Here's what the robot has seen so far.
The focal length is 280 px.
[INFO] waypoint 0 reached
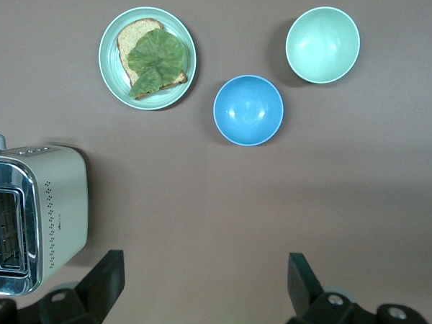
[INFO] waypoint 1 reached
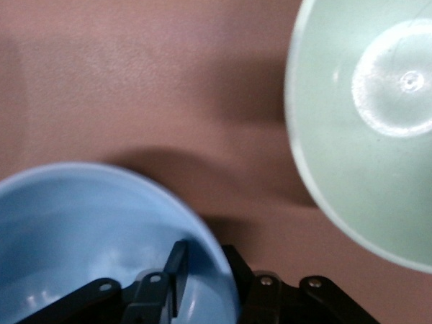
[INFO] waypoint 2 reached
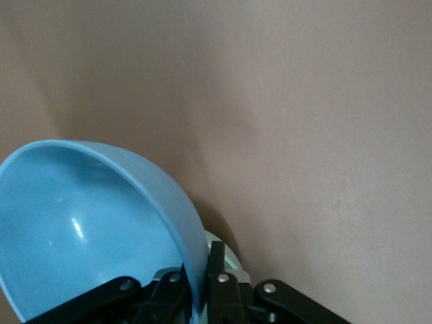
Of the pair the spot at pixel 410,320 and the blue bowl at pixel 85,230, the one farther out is the spot at pixel 410,320.
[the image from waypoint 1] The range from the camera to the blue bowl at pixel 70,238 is 15.3 cm.
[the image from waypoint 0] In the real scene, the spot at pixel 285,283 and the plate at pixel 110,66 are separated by 62.0 cm, point to point.
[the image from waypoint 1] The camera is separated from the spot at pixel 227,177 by 15.2 cm.
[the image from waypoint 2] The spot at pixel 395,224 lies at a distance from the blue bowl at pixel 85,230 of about 25.3 cm.
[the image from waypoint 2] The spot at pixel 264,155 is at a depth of 25.2 cm.
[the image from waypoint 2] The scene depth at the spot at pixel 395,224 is 24.3 cm.
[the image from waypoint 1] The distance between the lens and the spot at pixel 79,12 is 13.4 cm.
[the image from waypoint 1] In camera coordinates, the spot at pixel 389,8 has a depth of 11.8 cm.
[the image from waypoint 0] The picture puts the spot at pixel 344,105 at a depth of 57.2 cm.
